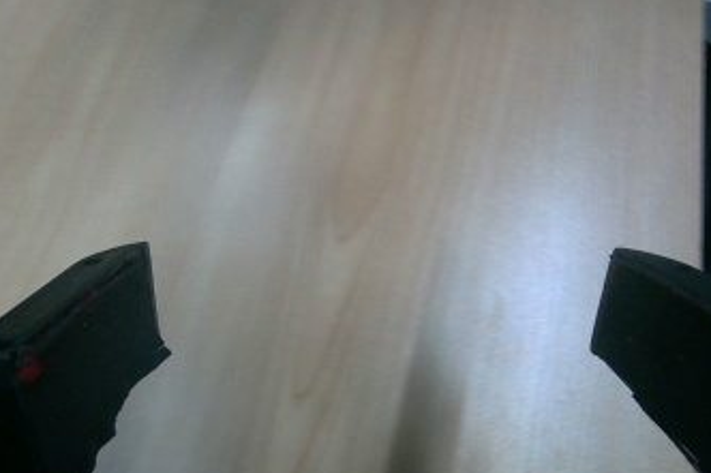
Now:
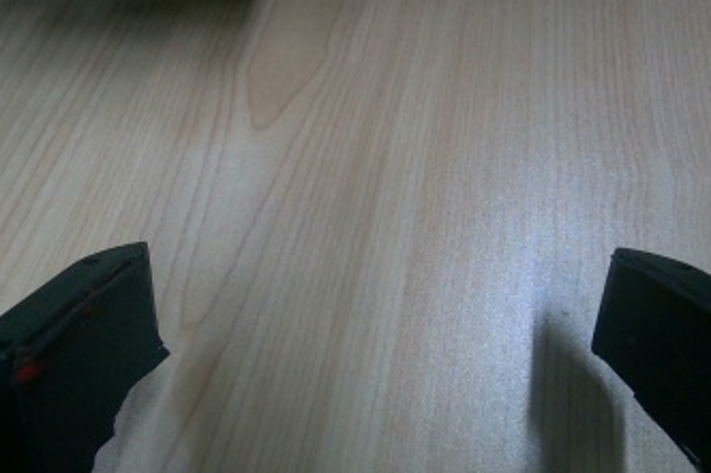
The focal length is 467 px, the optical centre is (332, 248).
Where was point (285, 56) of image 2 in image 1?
[360, 169]
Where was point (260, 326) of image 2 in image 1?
[348, 397]
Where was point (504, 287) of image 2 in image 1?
[520, 377]
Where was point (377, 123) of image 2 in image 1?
[432, 235]
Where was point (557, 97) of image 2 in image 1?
[572, 219]
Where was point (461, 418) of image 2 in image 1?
[485, 470]
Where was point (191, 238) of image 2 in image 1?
[295, 326]
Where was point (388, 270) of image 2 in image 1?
[438, 359]
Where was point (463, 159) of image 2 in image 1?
[496, 271]
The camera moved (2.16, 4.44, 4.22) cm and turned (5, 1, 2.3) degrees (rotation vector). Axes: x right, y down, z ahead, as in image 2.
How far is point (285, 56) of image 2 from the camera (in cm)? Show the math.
Match in image 1: (360, 169)
Lens distortion: small
Without the rotation = (360, 169) rotated by (-5, -1, -2.3) degrees = (349, 210)
Parallax in y = 210 − 56 = 154 px
Pixels from centre = 210 − 248 = -38 px
Depth = (focal length × move down − pixels from centre × move ahead) ÷ parallax = (467 × 4.44 − (-38) × 4.22) ÷ 154 = (2073.48 − (-160.36)) ÷ 154 = 2233.84 ÷ 154 = 14.5 cm
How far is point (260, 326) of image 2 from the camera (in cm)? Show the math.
Match in image 1: (348, 397)
Lens distortion: small
Without the rotation = (348, 397) rotated by (-5, -1, -2.3) degrees = (347, 443)
Parallax in y = 443 − 326 = 117 px
Pixels from centre = 443 − 248 = 195 px
Depth = (focal length × move down − pixels from centre × move ahead) ÷ parallax = (467 × 4.44 − 195 × 4.22) ÷ 117 = (2073.48 − 822.9) ÷ 117 = 1250.58 ÷ 117 = 10.7 cm
